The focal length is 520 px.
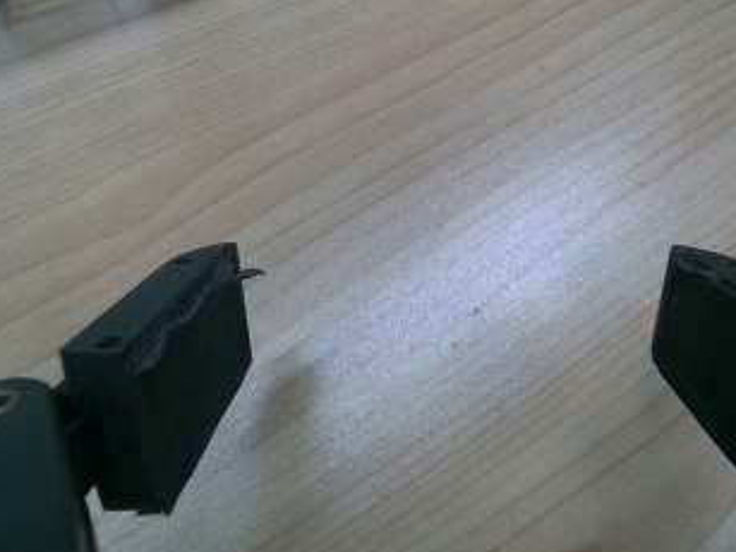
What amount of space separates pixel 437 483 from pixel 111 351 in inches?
2.80

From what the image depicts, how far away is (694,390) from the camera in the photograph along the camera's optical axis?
0.086 m

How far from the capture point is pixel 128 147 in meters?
0.152

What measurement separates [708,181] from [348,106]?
10.5 centimetres

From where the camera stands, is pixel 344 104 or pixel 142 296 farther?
pixel 344 104

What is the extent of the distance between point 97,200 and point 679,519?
160 millimetres

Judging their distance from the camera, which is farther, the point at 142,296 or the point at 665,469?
the point at 665,469

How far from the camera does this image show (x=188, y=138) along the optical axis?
0.153 metres

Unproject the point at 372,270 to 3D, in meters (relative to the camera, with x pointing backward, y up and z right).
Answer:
(-0.131, 0.001, 0.002)

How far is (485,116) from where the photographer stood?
150 mm

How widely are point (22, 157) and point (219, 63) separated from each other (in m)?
0.060

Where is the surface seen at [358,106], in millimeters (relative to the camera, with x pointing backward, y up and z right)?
(-154, 50, -2)

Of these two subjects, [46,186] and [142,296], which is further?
[46,186]

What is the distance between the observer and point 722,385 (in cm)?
7.9

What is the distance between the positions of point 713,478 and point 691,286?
5.0 centimetres

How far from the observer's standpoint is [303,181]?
0.473ft

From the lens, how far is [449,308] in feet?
0.412

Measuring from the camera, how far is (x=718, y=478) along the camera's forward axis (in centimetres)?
10.4

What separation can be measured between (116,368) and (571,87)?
0.473 feet

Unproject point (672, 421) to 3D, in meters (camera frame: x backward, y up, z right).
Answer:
(-0.110, -0.033, 0.069)

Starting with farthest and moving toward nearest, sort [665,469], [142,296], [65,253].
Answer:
[65,253] > [665,469] > [142,296]

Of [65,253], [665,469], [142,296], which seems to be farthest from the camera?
[65,253]

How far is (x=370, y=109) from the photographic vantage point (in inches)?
6.05
